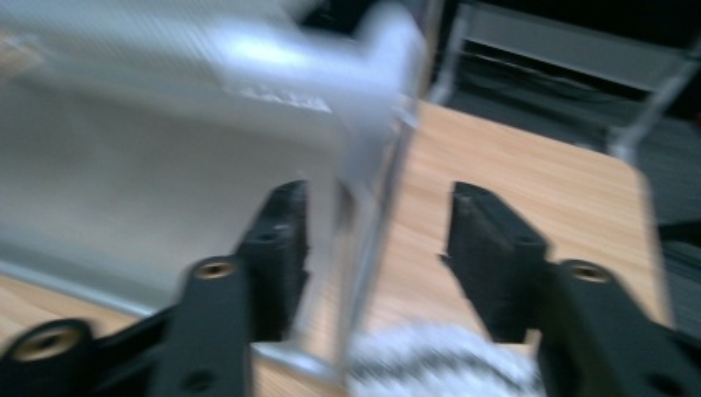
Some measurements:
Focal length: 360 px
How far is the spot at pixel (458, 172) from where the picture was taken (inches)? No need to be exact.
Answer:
13 in
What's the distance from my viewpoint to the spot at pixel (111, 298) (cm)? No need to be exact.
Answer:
23 cm
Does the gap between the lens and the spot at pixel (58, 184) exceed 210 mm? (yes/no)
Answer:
yes
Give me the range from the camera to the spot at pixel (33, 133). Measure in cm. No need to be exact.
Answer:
33 cm
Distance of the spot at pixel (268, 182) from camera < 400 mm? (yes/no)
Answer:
yes
